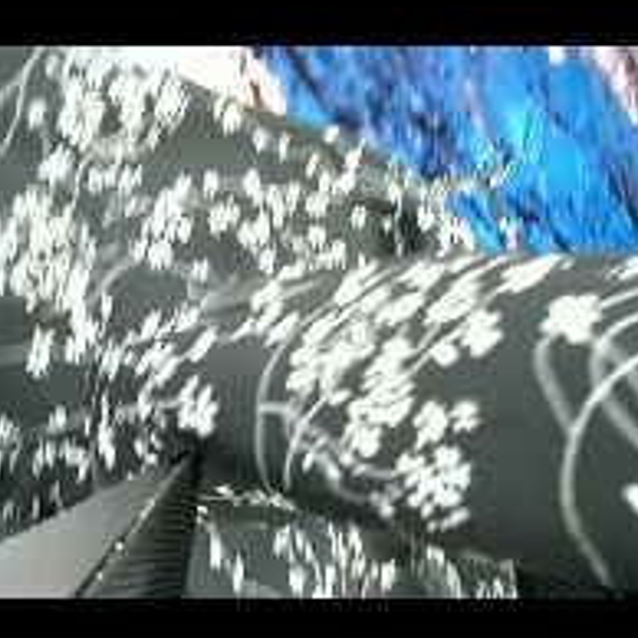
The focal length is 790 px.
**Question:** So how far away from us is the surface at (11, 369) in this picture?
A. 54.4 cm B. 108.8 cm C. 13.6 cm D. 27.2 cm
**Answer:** D. 27.2 cm

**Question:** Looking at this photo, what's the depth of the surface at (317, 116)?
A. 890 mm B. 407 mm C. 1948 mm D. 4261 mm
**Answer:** B. 407 mm

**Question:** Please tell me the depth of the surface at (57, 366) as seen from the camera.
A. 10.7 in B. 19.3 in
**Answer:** A. 10.7 in

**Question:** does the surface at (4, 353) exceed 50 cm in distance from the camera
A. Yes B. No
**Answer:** B. No

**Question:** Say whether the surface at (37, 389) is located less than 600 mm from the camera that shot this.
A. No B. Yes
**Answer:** B. Yes

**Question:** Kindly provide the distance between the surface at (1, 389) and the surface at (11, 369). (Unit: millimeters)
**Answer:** 7 mm.

